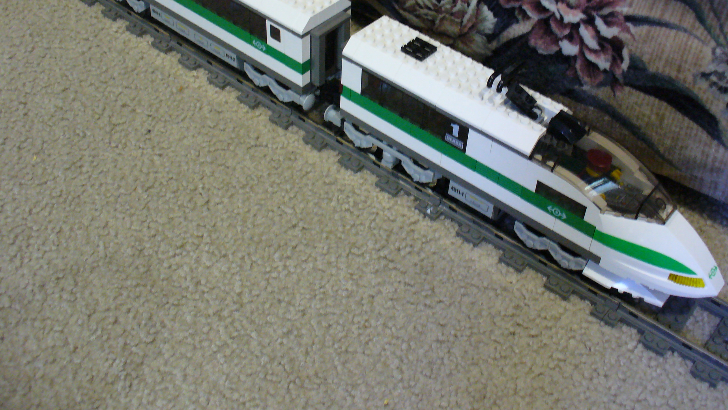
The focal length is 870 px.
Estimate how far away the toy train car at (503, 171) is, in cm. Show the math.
Edges: (341, 56), (723, 279)
Real span ≈ 25.9 cm
Span in pixels = sqrt((723 - 341)^2 + (279 - 56)^2) = 442 px
Distance = focal length * real span / span in pixels = 870 * 25.9 / 442 = 51.0 cm
